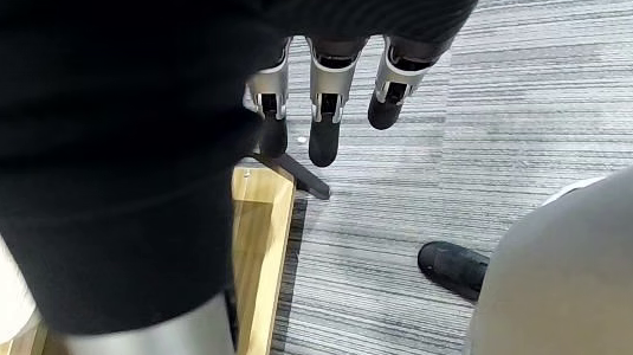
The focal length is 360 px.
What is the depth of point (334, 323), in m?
0.58
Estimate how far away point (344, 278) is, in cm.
58.8
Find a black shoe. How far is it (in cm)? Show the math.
Pixel: (456, 266)
Opposite edges: (443, 286), (460, 247)
Size in pixels = sqrt((460 - 443)**2 + (286 - 247)**2) = 43 px
Actual size ~ 6.2 cm
Depth = focal length * actual size / size in pixels = 360 * 6.2 / 43 = 51.9 cm
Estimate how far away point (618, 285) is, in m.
0.10
